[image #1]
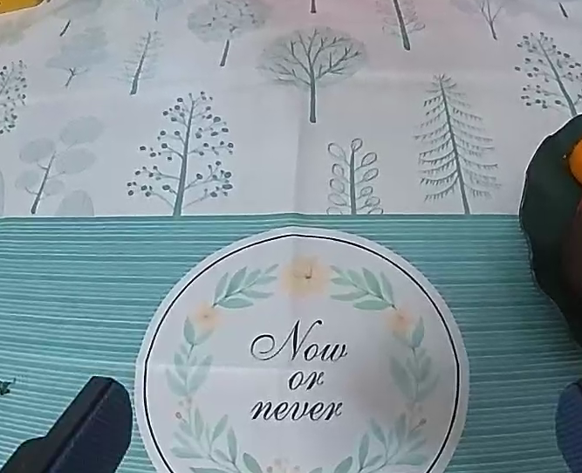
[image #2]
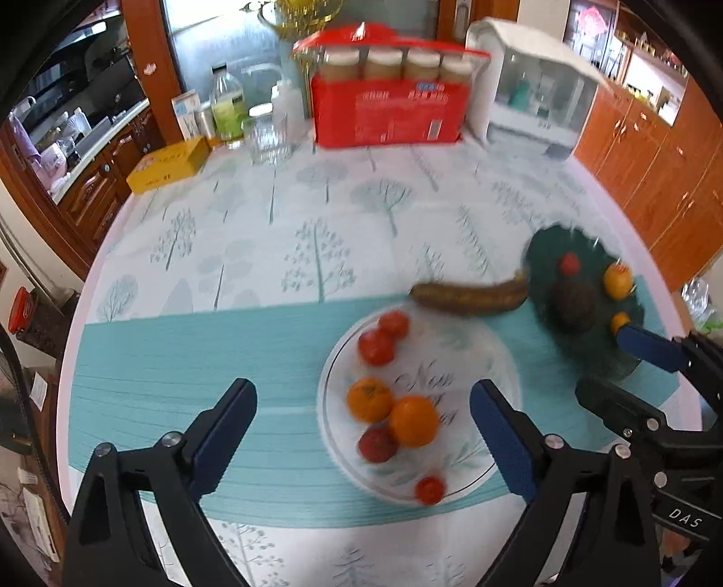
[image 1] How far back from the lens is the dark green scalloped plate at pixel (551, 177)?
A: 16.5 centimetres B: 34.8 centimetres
B

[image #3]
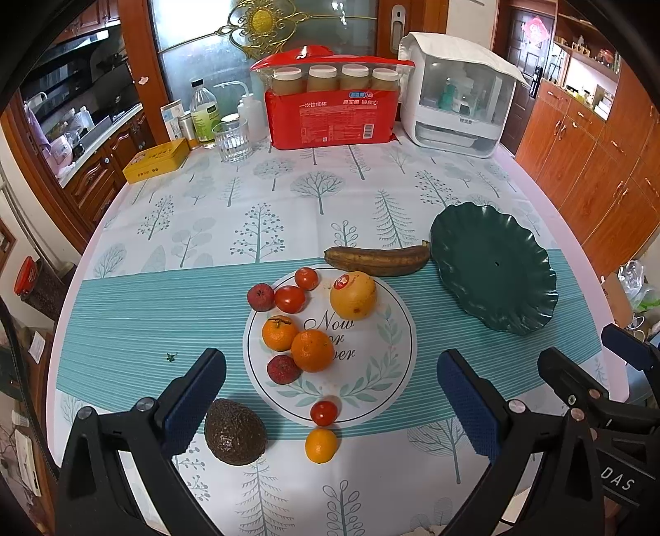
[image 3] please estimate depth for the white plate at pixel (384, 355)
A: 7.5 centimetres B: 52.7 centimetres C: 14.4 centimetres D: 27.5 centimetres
D

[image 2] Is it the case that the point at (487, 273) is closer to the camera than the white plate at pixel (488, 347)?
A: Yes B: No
B

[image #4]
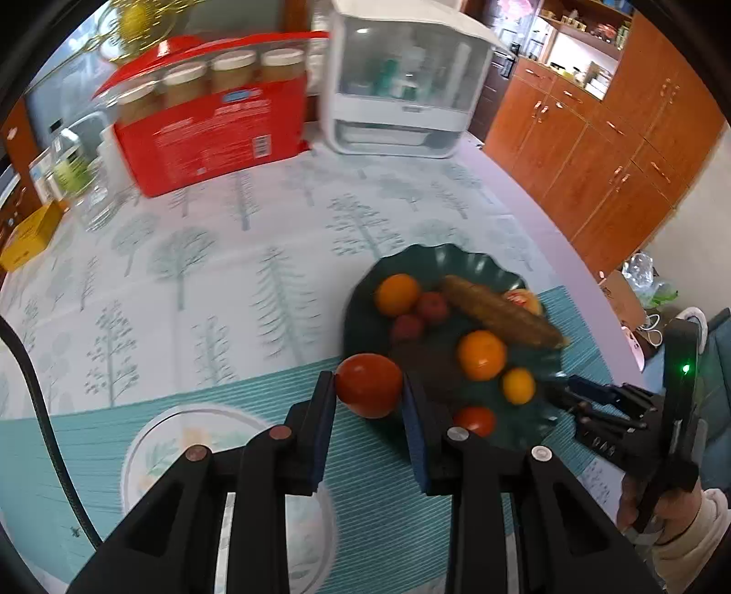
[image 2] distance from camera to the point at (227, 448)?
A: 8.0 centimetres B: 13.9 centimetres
A

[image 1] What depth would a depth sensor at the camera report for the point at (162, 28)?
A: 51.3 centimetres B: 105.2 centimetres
A

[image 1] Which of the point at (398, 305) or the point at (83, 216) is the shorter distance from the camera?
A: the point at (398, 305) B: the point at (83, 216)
A

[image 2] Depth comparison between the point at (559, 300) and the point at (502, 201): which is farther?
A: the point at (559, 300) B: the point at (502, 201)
B

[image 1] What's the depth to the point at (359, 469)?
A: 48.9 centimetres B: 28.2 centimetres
B

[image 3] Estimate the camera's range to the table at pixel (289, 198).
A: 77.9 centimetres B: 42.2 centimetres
B

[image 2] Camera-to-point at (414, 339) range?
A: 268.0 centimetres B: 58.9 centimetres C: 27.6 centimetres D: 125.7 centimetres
C

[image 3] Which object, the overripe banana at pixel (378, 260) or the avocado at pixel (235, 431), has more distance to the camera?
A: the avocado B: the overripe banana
B

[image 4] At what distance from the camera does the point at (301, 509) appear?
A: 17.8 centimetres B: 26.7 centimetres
A

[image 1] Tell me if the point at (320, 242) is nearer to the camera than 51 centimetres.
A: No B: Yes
B

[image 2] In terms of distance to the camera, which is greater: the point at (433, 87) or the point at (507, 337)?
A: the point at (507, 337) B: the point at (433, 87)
B

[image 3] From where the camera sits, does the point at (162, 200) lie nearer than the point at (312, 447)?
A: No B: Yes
A

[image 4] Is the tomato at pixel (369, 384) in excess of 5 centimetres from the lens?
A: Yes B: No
A

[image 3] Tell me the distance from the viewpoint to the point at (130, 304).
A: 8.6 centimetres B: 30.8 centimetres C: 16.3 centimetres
B

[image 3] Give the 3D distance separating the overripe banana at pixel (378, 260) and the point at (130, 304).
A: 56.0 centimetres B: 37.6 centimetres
B

